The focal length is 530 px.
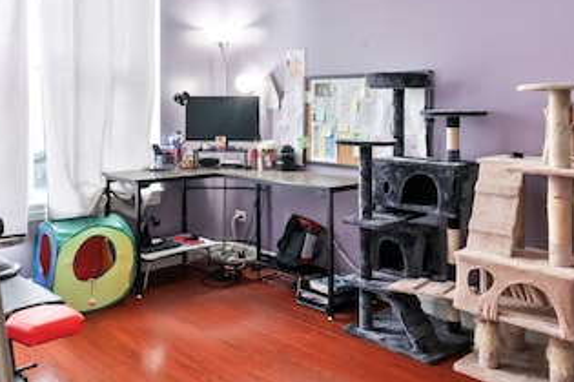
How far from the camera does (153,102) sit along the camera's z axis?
12.1ft

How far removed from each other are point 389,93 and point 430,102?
265mm

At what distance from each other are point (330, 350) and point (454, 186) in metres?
0.98

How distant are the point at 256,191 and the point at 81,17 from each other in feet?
5.70

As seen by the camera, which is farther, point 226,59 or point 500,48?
point 226,59

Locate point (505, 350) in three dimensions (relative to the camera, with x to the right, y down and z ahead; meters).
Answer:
(0.97, 0.70, 2.76)

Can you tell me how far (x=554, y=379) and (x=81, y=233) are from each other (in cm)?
230

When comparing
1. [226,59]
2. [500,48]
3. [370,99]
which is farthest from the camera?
[226,59]

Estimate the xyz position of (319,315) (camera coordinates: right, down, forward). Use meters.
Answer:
(0.16, 0.67, 3.16)

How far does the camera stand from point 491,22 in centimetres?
280

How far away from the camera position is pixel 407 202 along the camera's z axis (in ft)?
9.56

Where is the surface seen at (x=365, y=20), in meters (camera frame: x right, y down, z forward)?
(0.47, -1.06, 3.28)

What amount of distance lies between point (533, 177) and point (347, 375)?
1.29m

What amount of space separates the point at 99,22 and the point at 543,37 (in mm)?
2529

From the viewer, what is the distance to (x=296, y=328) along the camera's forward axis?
2975mm

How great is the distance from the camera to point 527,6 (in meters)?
2.69

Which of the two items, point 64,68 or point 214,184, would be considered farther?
point 214,184

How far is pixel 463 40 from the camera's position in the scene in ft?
9.54

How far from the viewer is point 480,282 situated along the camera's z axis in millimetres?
2679

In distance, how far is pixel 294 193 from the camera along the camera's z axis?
380cm

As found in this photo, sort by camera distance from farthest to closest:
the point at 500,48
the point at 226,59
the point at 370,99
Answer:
1. the point at 226,59
2. the point at 370,99
3. the point at 500,48

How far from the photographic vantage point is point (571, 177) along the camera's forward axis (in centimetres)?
229

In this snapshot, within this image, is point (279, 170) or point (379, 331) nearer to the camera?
point (379, 331)
